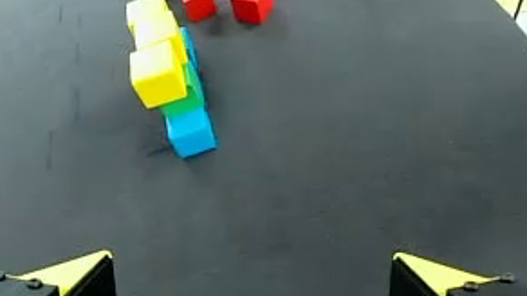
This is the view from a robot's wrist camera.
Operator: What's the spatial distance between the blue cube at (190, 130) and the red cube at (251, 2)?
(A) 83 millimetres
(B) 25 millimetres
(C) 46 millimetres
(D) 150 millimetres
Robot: D
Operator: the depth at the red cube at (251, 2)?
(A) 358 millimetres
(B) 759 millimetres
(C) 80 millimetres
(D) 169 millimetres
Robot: A
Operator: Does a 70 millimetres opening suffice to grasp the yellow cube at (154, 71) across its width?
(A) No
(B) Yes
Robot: B
